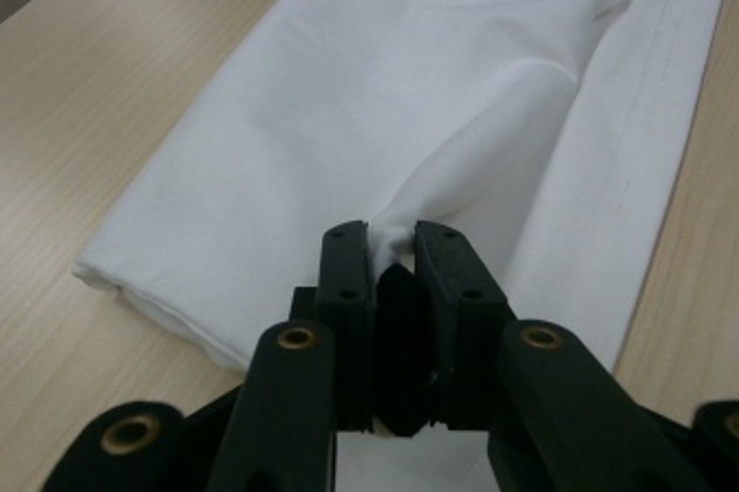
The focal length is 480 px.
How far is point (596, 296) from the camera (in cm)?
14.1
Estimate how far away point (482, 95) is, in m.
0.188
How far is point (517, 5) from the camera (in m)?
0.213
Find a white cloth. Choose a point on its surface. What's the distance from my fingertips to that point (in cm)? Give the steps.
Where the fingertips would meet: pixel (391, 259), depth: about 11.4 cm
White cloth: pixel (455, 93), depth: about 19.4 cm
Ahead = object depth - fingertip depth = 19.4 - 11.4 = 8.0 cm
Right of the fingertips: about 3.3 cm
Down from the fingertips: about -6.2 cm
Straight-line distance = sqrt(ahead^2 + right^2 + down^2) = sqrt(8.0^2 + 3.3^2 + (-6.2)^2) = 10.6 cm
